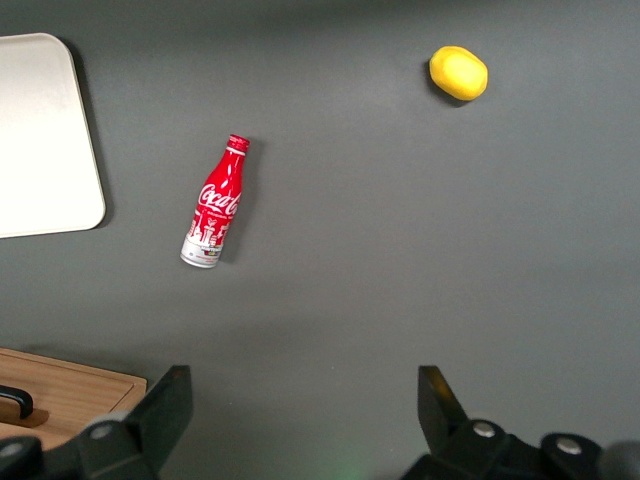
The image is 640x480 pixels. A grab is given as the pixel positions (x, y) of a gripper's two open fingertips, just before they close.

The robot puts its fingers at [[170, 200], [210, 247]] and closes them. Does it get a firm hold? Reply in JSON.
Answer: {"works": false, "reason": "finger_hits_object"}

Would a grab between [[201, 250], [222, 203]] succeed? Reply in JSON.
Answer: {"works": false, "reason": "too_narrow"}

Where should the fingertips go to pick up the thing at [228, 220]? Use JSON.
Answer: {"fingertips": [[196, 192], [243, 211]]}

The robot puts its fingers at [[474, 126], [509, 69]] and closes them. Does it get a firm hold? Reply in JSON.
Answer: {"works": false, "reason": "misses"}

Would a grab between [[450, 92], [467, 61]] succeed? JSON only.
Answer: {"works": false, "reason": "too_narrow"}

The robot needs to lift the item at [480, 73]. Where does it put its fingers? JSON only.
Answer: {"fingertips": [[440, 99], [471, 50]]}

